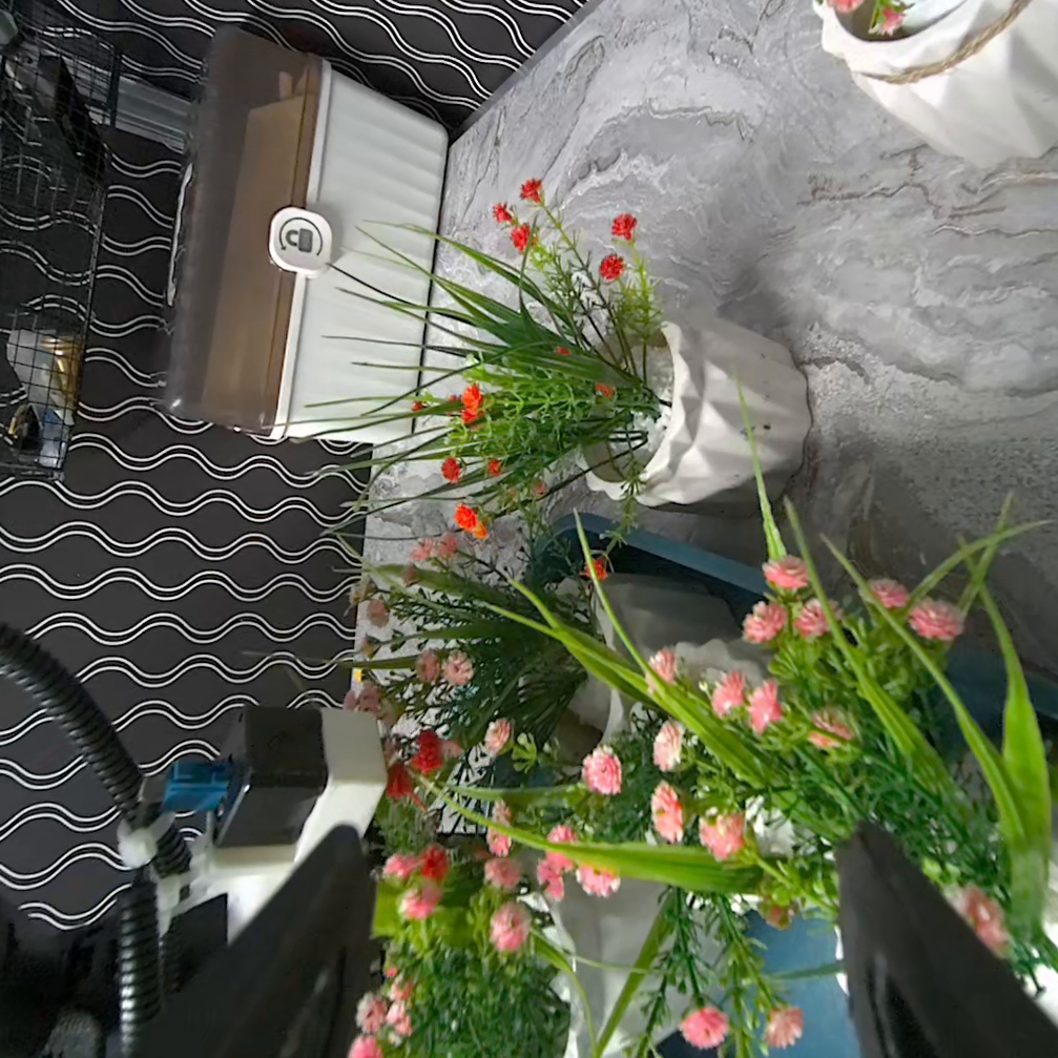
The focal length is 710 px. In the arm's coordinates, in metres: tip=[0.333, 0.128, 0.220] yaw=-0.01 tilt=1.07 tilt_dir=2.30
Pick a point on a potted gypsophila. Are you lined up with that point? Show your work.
Potted gypsophila: pixel (571, 386)
Where the gripper would land if lowered vertically: (895, 806)
Gap right in the picture: about -0.123 m
Gap up in the picture: about 0.118 m
Picture right, in the arm's axes = (cos(yaw), sin(yaw)) = (cos(-0.01), sin(-0.01)) = (1.000, -0.010)
Picture up, in the arm's axes = (-sin(yaw), cos(yaw)) = (0.010, 1.000)
Move = gap right * picture right + gap up * picture up = -0.123 * (1.000, -0.010) + 0.118 * (0.010, 1.000) = (-0.122, 0.119) m
Goal = tip + move = (0.333, 0.128) + (-0.122, 0.119) = (0.211, 0.247) m
Length of the move = sqrt((-0.122)^2 + 0.119^2) = 0.170 m
Lined up (within 0.02 m)? 0.170 >= 0.02, so no
